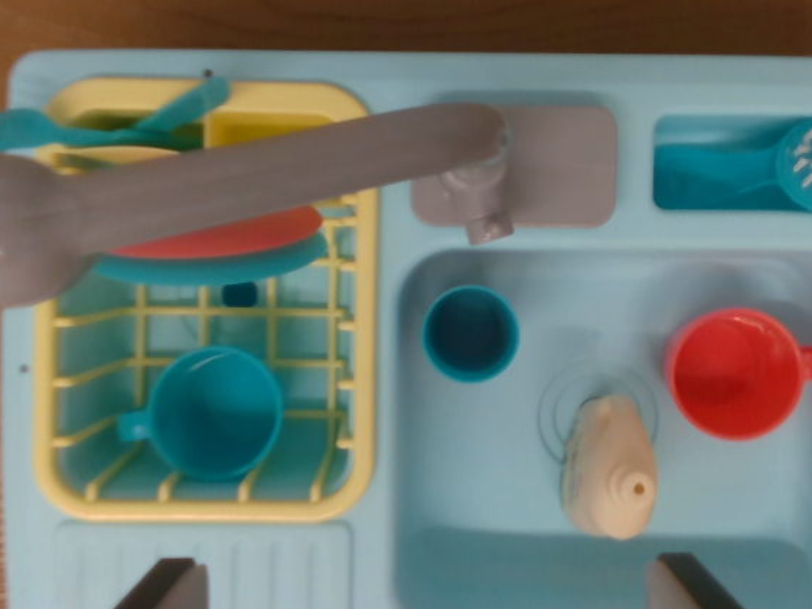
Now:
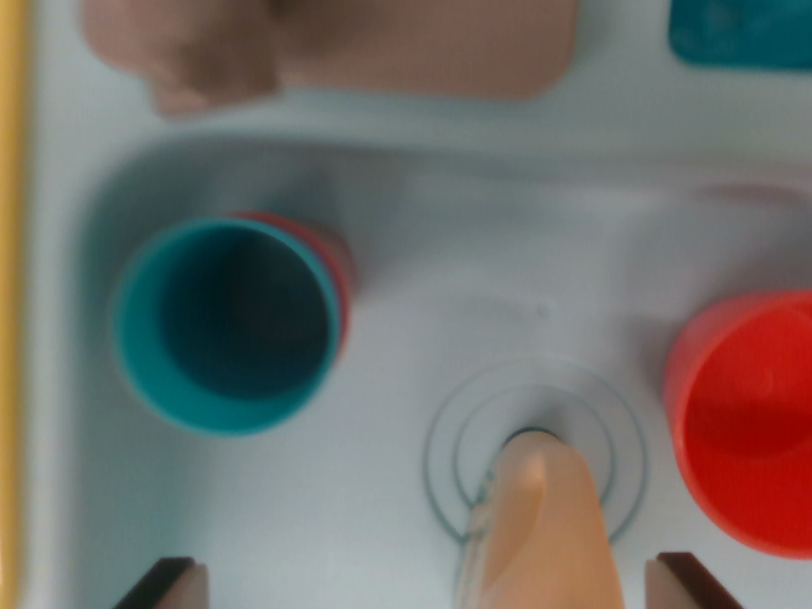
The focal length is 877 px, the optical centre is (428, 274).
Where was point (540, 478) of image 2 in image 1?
[607, 411]
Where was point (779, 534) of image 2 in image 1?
[726, 431]
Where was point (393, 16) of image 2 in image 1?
[540, 198]
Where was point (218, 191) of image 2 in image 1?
[430, 277]
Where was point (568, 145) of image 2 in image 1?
[612, 245]
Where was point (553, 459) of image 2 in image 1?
[613, 401]
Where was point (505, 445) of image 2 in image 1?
[581, 407]
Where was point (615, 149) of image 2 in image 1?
[633, 246]
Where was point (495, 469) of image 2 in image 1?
[578, 418]
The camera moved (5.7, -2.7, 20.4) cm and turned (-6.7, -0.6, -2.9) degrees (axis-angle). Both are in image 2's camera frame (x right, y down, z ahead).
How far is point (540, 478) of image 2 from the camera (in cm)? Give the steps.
Match in image 1: (607, 411)
Lens distortion: small
Corrected for the turn = (607, 411) rotated by (6.7, 0.6, 2.9) degrees = (610, 317)
Disparity in y = 317 - 478 = -161 px
Pixels from centre = 317 - 274 = 43 px
Depth = (focal length * move down - pixels from centre * move ahead) / disparity = (877 * (-2.7) - 43 * 20.4) / (-161) = (-2367.9 - 877.2) / (-161) = -3245.1 / (-161) = 20.2 cm
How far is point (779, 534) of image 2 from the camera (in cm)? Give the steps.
Match in image 1: (726, 431)
Lens distortion: small
Corrected for the turn = (726, 431) rotated by (6.7, 0.6, 2.9) degrees = (726, 342)
Disparity in y = 342 - 534 = -192 px
Pixels from centre = 342 - 274 = 68 px
Depth = (focal length * move down - pixels from centre * move ahead) / disparity = (877 * (-2.7) - 68 * 20.4) / (-192) = (-2367.9 - 1387.2) / (-192) = -3755.1 / (-192) = 19.6 cm
